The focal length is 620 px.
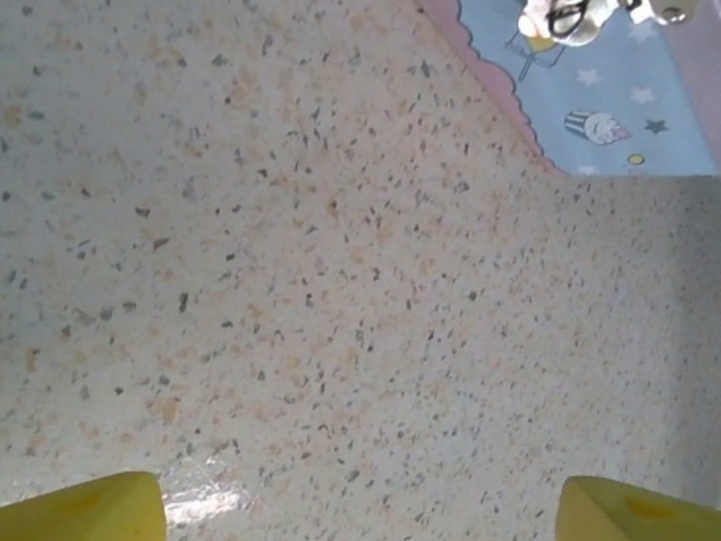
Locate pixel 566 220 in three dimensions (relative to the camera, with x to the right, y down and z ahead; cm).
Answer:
(8.1, -1.9, 24.1)

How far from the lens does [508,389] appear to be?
228 millimetres

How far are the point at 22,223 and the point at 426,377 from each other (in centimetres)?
12.5

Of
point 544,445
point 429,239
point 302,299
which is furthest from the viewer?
point 544,445

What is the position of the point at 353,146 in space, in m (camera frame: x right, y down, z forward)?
(-0.002, -0.033, 0.164)

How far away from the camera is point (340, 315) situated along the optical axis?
168mm

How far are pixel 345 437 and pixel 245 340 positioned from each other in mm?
47

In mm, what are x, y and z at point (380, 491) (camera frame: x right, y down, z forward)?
(6, 68, 188)

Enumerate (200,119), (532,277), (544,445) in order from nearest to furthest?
1. (200,119)
2. (532,277)
3. (544,445)

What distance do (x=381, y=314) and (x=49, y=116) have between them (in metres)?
0.100

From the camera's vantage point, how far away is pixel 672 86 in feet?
0.523

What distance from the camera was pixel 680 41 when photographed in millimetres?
144

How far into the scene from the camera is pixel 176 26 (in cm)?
12.8

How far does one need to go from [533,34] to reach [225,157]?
0.282 feet

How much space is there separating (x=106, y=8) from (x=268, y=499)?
0.120 meters

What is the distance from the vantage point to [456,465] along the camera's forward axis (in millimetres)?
212

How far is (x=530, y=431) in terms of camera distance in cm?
24.2

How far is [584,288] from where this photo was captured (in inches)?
10.15

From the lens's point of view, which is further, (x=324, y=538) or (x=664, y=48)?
(x=324, y=538)

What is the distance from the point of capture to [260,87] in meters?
0.143

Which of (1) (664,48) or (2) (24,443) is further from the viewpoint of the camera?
(1) (664,48)

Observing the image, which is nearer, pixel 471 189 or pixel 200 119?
pixel 200 119

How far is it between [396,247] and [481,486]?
102 millimetres
